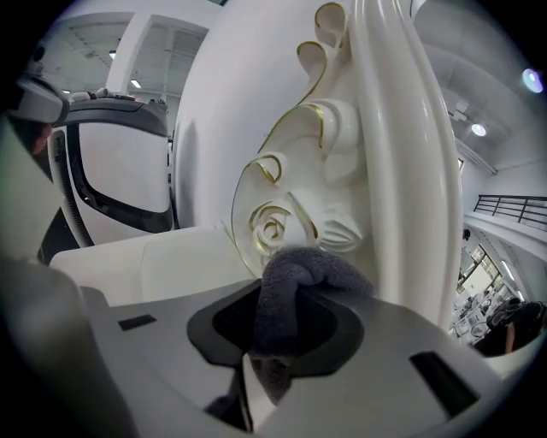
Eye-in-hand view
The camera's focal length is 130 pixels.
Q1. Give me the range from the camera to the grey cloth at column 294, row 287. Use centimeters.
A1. 8.4 cm.

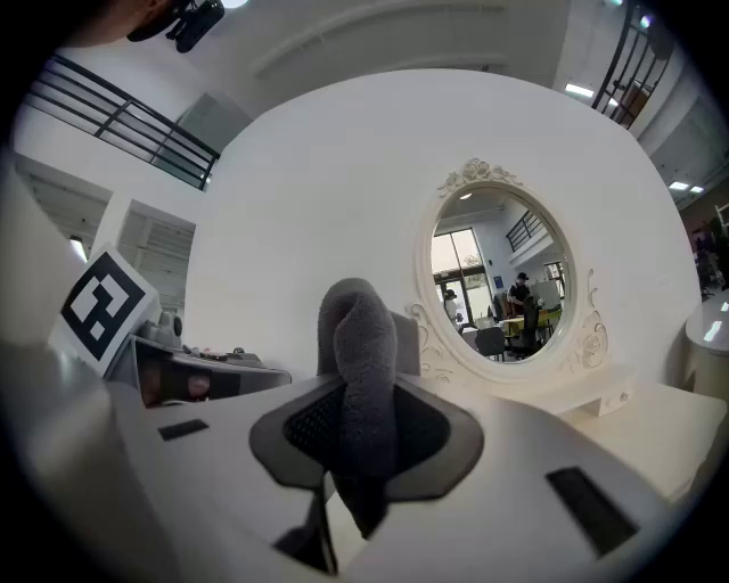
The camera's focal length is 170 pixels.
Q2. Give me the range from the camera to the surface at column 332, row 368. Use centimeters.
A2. 10.1 cm.

